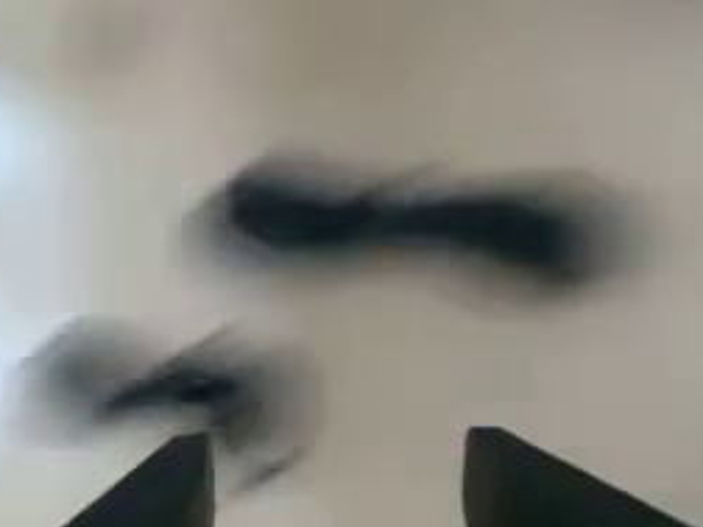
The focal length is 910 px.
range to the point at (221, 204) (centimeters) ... 36.3
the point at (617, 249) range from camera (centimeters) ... 27.5
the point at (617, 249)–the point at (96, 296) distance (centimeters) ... 22.1
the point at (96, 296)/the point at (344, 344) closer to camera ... point at (344, 344)
